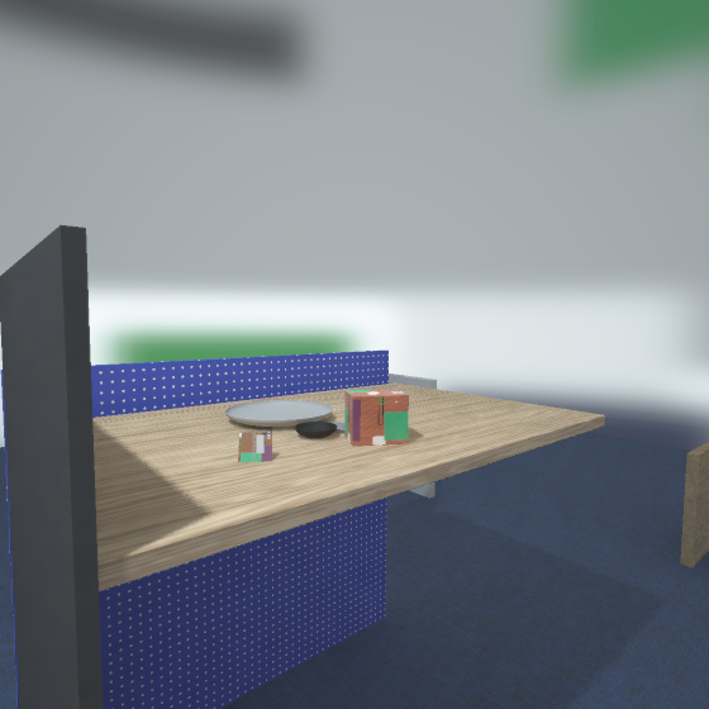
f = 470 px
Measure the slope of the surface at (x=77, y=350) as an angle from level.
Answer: Approx. 90°.
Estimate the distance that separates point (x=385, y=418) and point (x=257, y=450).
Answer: Approx. 24.6 cm.
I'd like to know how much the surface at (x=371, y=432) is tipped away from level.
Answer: Approx. 90°.
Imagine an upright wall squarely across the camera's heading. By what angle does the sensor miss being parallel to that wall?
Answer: Approx. 4°.
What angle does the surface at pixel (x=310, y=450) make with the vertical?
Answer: Approx. 90°.
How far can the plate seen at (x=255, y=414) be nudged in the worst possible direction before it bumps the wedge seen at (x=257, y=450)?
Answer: Approx. 17.4 cm.
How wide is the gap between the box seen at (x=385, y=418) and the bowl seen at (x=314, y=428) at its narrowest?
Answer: Approx. 1.5 cm.
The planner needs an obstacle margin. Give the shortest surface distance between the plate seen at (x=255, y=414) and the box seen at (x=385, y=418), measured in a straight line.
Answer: Approx. 9.5 cm.
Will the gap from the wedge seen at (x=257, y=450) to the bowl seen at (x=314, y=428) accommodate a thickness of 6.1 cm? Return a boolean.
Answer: True
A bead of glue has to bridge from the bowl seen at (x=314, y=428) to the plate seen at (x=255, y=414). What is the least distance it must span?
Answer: Approx. 1.6 cm.
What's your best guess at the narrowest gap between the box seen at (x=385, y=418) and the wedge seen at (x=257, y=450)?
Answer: Approx. 15.4 cm.
